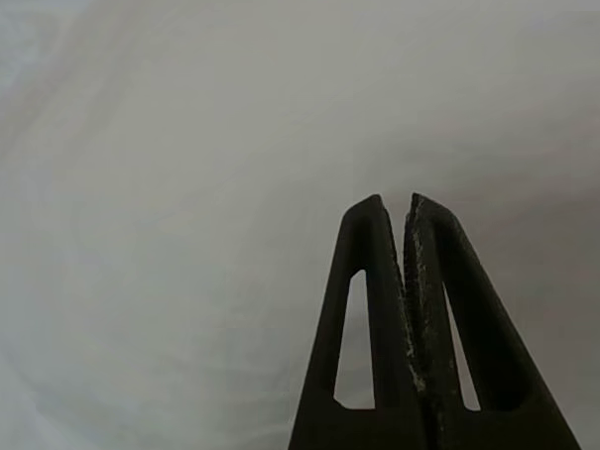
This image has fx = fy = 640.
- Looking at this photo, is pixel 268,362 or pixel 79,189 farther from where the picture was taken?
= pixel 79,189
- Looking at this photo, is pixel 217,424 or pixel 513,189 farther from where the picture was taken?
= pixel 217,424
- What depth does the camera see pixel 309,172 at? Give it in inches.
= 7.4
